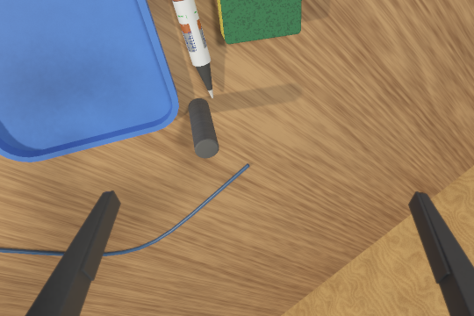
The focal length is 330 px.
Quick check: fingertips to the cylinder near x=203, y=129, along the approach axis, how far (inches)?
5.5

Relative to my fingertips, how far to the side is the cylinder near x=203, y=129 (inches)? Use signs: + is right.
-2.1

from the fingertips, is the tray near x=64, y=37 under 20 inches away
Yep.

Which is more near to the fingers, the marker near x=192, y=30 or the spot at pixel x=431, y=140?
marker near x=192, y=30

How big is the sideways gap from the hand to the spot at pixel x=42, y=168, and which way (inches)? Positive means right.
-9.0

